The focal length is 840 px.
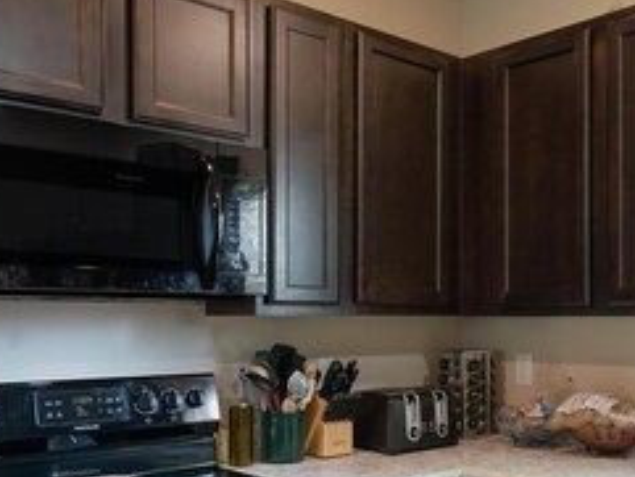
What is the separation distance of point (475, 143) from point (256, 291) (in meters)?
1.01

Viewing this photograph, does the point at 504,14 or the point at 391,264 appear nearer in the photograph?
the point at 391,264

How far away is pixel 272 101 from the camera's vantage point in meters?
2.63

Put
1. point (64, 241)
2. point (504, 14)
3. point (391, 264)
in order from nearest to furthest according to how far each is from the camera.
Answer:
point (64, 241) < point (391, 264) < point (504, 14)

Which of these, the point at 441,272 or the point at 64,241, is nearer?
the point at 64,241

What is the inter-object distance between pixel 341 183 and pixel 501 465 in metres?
1.02

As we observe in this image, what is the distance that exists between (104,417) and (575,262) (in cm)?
144

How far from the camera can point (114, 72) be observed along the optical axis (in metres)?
2.39

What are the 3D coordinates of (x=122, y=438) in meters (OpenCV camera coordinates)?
(-0.53, 0.57, 2.48)

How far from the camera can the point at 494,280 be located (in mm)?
2843

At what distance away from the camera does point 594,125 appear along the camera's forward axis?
2530 millimetres

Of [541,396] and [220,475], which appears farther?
[541,396]

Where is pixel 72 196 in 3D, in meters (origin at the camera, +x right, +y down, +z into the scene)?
(-0.57, -0.09, 2.25)

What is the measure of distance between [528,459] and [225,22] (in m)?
1.58

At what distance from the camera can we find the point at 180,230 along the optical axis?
239cm

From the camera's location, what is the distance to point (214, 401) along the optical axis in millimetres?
2637

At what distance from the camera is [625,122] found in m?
2.42

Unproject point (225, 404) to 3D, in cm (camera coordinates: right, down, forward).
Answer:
(-28, 54, 279)

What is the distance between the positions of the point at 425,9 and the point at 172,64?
4.46ft

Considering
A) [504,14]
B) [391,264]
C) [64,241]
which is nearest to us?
[64,241]

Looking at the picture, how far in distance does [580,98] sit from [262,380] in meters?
1.34

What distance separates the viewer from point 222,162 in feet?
8.08

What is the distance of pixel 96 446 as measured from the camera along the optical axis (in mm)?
2412
